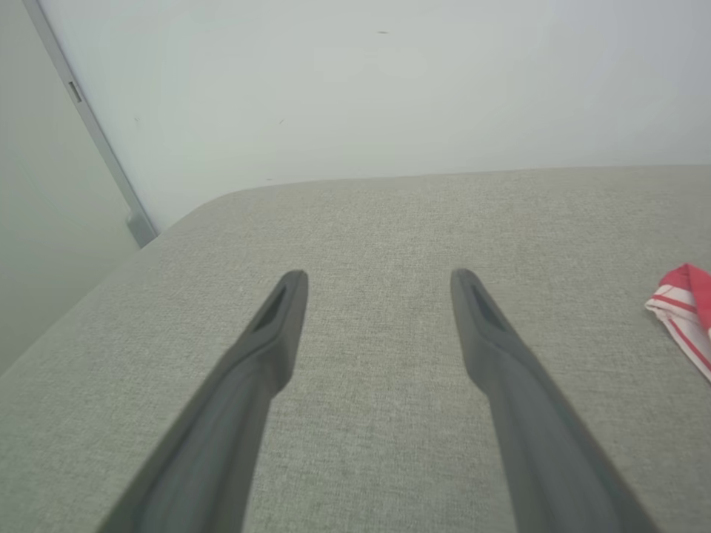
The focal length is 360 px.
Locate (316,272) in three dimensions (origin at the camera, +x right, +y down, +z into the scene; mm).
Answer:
(-32, 4, 317)

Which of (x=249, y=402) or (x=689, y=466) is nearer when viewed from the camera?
(x=249, y=402)

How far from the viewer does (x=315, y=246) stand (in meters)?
0.354

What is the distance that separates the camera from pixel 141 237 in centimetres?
90.4

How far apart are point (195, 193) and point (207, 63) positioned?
288 mm

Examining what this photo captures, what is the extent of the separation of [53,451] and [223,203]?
1.179 feet

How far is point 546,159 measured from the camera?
0.596 metres

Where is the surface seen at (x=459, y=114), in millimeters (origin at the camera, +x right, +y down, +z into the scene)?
(177, -259, 591)

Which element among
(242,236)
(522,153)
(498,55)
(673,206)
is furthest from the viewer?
(522,153)

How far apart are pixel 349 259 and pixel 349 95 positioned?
1.367ft

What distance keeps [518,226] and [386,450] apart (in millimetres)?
225

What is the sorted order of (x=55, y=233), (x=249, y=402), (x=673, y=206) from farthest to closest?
(x=55, y=233)
(x=673, y=206)
(x=249, y=402)

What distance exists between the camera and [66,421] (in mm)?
253

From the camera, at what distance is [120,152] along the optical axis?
82.1cm

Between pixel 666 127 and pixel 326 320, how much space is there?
0.636m

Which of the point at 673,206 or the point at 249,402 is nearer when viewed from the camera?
the point at 249,402

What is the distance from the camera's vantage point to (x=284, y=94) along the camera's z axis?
649 millimetres

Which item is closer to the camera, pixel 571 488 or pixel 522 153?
pixel 571 488

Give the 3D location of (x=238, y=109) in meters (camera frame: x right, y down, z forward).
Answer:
(-0.215, -0.294, 0.690)

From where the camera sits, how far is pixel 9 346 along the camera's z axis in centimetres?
64.7

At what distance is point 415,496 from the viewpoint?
0.563ft

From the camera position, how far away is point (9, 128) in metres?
0.626

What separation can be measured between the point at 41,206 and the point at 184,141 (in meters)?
0.274
